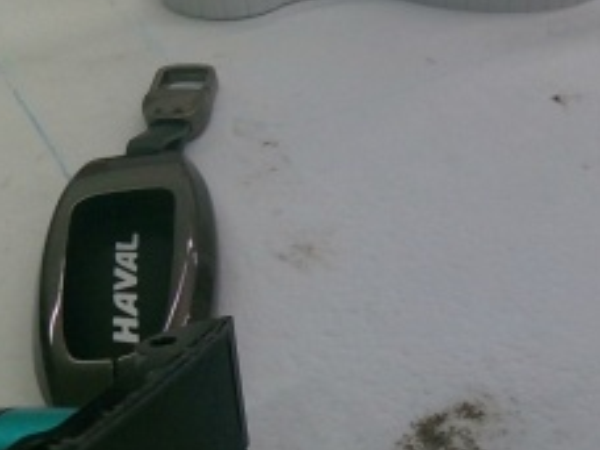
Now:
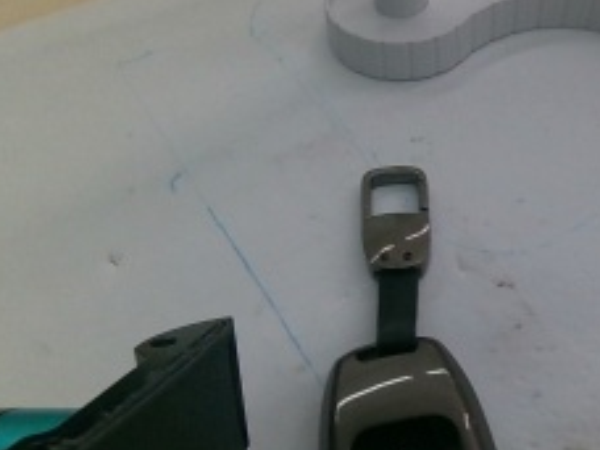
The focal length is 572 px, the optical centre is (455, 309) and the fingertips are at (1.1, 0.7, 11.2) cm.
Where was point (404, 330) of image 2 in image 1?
[154, 146]
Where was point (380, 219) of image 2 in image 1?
[163, 91]
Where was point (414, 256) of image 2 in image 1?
[184, 111]
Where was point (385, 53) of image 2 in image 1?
out of view
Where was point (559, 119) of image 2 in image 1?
[347, 47]
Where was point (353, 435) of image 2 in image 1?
[80, 201]
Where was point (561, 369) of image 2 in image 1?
[304, 196]
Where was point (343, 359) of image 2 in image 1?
[92, 161]
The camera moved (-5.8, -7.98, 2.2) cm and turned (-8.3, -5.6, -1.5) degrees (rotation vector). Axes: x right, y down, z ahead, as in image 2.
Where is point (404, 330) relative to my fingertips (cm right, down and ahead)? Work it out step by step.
Same point in image 1: (154, 146)
Lens distortion: small
With the camera's turn undone = (154, 146) rotated by (8.3, 5.6, 1.5) degrees = (214, 54)
Disparity in y = 54 − 330 = -276 px
Pixels from centre = 54 − 309 = -255 px
Depth = (focal length × move down − pixels from centre × move ahead) / disparity = (572 × (-7.98) − (-255) × 2.2) / (-276) = (-4564.56 − (-561)) / (-276) = -4003.56 / (-276) = 14.5 cm
Right of the camera = (x − centre x) × depth / focal length = (404 − 455) × 14.5 / 572 = -1.3 cm
Down from the camera = (y − centre y) × depth / focal length = (330 − 309) × 14.5 / 572 = 0.5 cm
From the fingertips = (right, down, depth) − fingertips = (-1.3, 0.5, 14.5) − (1.1, 0.7, 11.2) = (-2.4, -0.2, 3.3) cm
Between the fingers? no
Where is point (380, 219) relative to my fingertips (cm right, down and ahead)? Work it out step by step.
Same point in image 1: (163, 91)
Lens distortion: small
With the camera's turn undone = (163, 91) rotated by (8.3, 5.6, 1.5) degrees = (220, -5)
Disparity in y = -5 − 219 = -224 px
Pixels from centre = -5 − 309 = -314 px
Depth = (focal length × move down − pixels from centre × move ahead) / disparity = (572 × (-7.98) − (-314) × 2.2) / (-224) = (-4564.56 − (-690.8)) / (-224) = -3873.76 / (-224) = 17.3 cm
Right of the camera = (x − centre x) × depth / focal length = (380 − 455) × 17.3 / 572 = -2.3 cm
Down from the camera = (y − centre y) × depth / focal length = (219 − 309) × 17.3 / 572 = -2.7 cm
From the fingertips = (right, down, depth) − fingertips = (-2.3, -2.7, 17.3) − (1.1, 0.7, 11.2) = (-3.4, -3.4, 6.1) cm
Between the fingers? no
